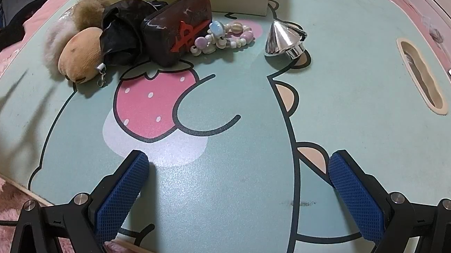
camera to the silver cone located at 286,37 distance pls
About 0.150 m
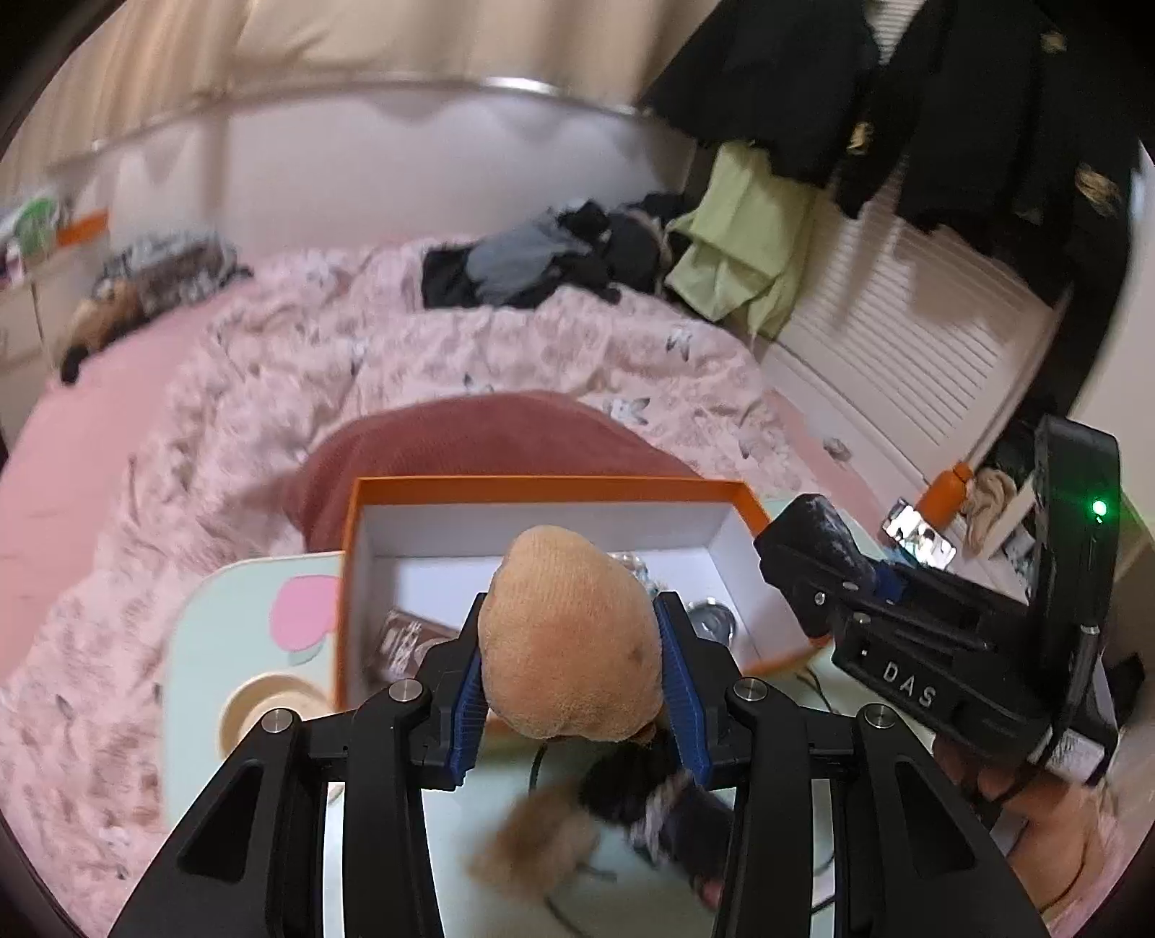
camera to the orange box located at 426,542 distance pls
About 0.247 m
